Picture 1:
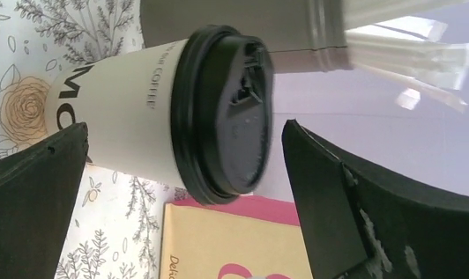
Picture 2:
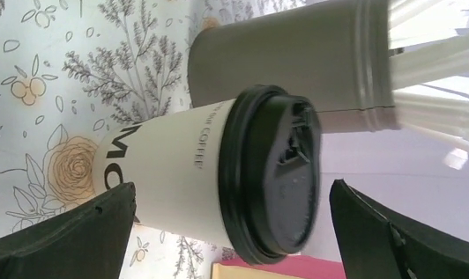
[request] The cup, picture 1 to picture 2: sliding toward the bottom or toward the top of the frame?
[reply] Toward the bottom
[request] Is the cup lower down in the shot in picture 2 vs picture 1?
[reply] Yes
